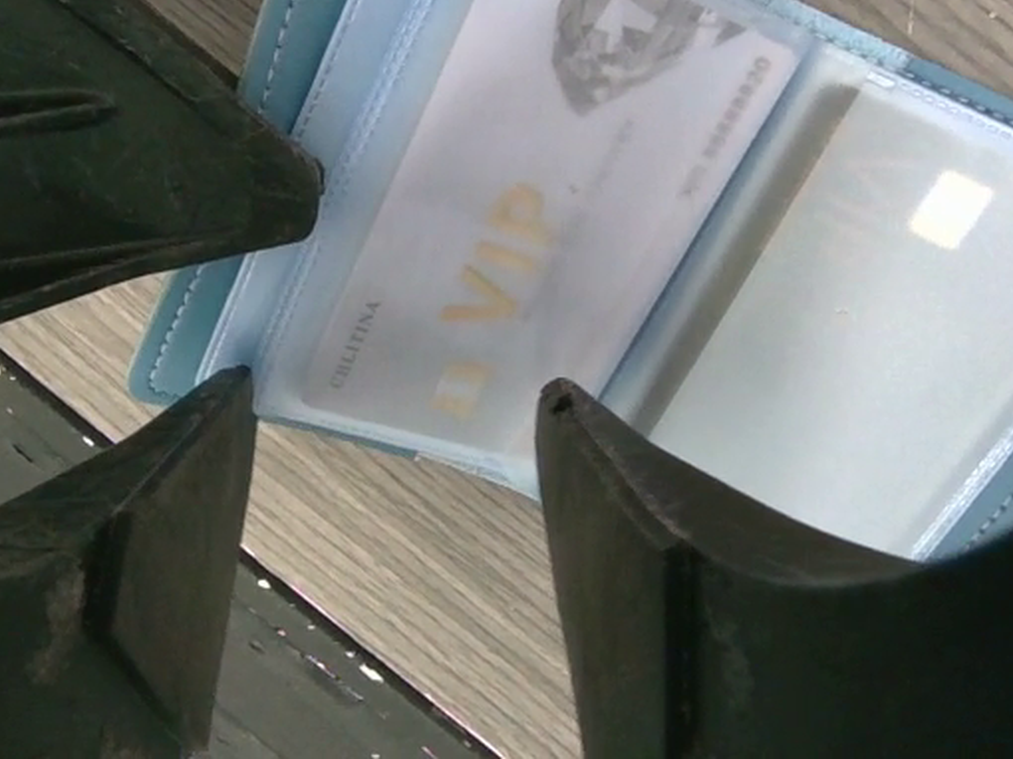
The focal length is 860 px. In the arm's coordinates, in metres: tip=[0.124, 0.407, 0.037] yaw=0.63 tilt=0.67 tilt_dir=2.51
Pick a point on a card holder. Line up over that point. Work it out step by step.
Card holder: at (902, 450)
Going straight down, the gripper lands at: (393, 397)
Gap right in the image: about 0.090 m
Gap up in the image: about -0.012 m
Image right, in the arm's axes = (cos(yaw), sin(yaw)) = (cos(0.63), sin(0.63)) = (0.808, 0.589)
Image up, in the arm's axes = (-sin(yaw), cos(yaw)) = (-0.589, 0.808)
Move = gap right * image right + gap up * image up = 0.090 * (0.808, 0.589) + (-0.012) * (-0.589, 0.808) = (0.080, 0.043) m
Goal = tip + move = (0.124, 0.407) + (0.080, 0.043) = (0.204, 0.450) m
Distance to move = sqrt(0.080^2 + 0.043^2) = 0.091 m
Lined up to begin with (within 0.02 m)? 0.091 >= 0.02, so no
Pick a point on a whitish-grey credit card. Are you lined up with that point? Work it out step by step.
Whitish-grey credit card: at (604, 94)
Going straight down, the gripper lands at: (393, 397)
Gap right in the image: about 0.034 m
Gap up in the image: about 0.051 m
Image right, in the arm's axes = (cos(yaw), sin(yaw)) = (cos(0.63), sin(0.63)) = (0.808, 0.589)
Image up, in the arm's axes = (-sin(yaw), cos(yaw)) = (-0.589, 0.808)
Move = gap right * image right + gap up * image up = 0.034 * (0.808, 0.589) + 0.051 * (-0.589, 0.808) = (-0.003, 0.061) m
Goal = tip + move = (0.124, 0.407) + (-0.003, 0.061) = (0.121, 0.468) m
Distance to move = sqrt((-0.003)^2 + 0.061^2) = 0.061 m
Lined up (within 0.02 m)? 0.061 >= 0.02, so no
